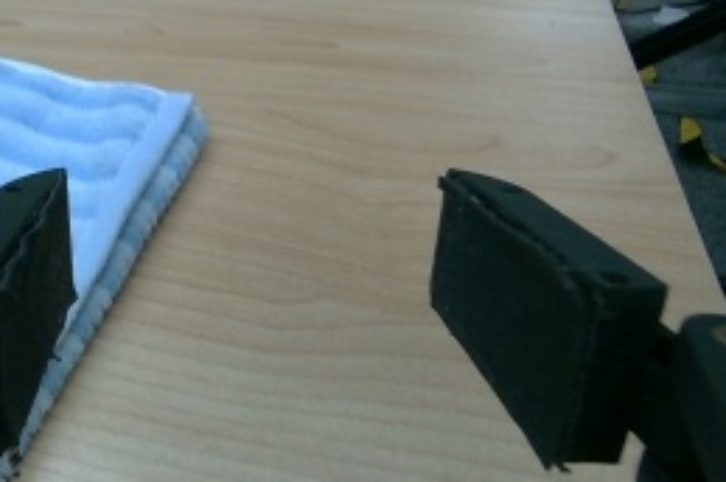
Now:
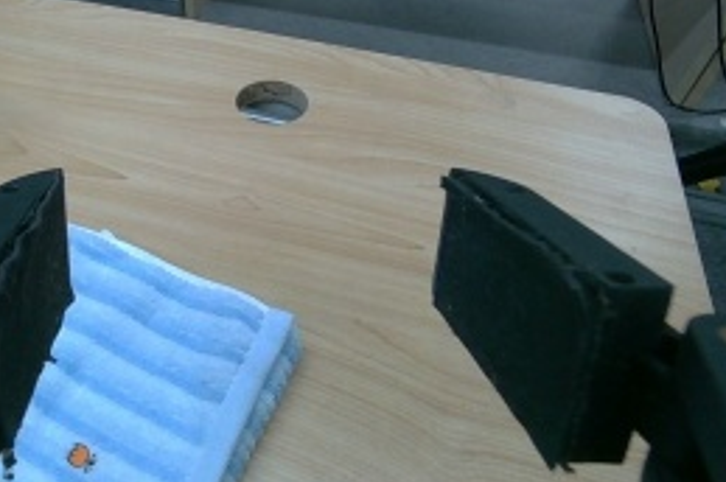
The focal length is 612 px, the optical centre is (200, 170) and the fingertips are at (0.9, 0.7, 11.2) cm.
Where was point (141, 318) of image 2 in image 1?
[31, 123]
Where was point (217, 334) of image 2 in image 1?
[112, 122]
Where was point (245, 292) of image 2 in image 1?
[141, 83]
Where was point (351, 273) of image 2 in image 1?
[262, 72]
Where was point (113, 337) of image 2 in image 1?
[1, 142]
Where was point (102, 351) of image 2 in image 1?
out of view
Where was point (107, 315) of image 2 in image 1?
out of view
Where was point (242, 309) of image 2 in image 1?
[137, 94]
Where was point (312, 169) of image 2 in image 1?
out of view
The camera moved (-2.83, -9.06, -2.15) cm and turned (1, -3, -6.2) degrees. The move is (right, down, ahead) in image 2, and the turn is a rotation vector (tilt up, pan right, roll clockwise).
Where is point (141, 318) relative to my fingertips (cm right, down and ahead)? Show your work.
In image 1: (31, 123)
Lens distortion: small
With the camera's turn undone = (31, 123) rotated by (-1, 3, 6.2) degrees = (71, 118)
Disparity in y = 118 − 318 = -200 px
Pixels from centre = 118 − 170 = -52 px
Depth = (focal length × move down − pixels from centre × move ahead) / disparity = (612 × (-9.06) − (-52) × (-2.15)) / (-200) = (-5544.72 − 111.8) / (-200) = -5656.52 / (-200) = 28.3 cm
Right of the camera = (x − centre x) × depth / focal length = (141 − 200) × 28.3 / 612 = -2.7 cm
Down from the camera = (y − centre y) × depth / focal length = (318 − 170) × 28.3 / 612 = 6.8 cm
From the fingertips = (right, down, depth) − fingertips = (-2.7, 6.8, 28.3) − (0.9, 0.7, 11.2) = (-3.6, 6.1, 17.1) cm
Between the fingers? no
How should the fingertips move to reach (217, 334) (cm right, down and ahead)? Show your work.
In image 1: (112, 122)
Lens distortion: small
With the camera's turn undone = (112, 122) rotated by (-1, 3, 6.2) degrees = (150, 126)
Disparity in y = 126 − 334 = -208 px
Pixels from centre = 126 − 170 = -44 px
Depth = (focal length × move down − pixels from centre × move ahead) / disparity = (612 × (-9.06) − (-44) × (-2.15)) / (-208) = (-5544.72 − 94.6) / (-208) = -5639.32 / (-208) = 27.1 cm
Right of the camera = (x − centre x) × depth / focal length = (217 − 200) × 27.1 / 612 = 0.8 cm
Down from the camera = (y − centre y) × depth / focal length = (334 − 170) × 27.1 / 612 = 7.3 cm
From the fingertips = (right, down, depth) − fingertips = (0.8, 7.3, 27.1) − (0.9, 0.7, 11.2) = (-0.1, 6.6, 15.9) cm
Between the fingers? no
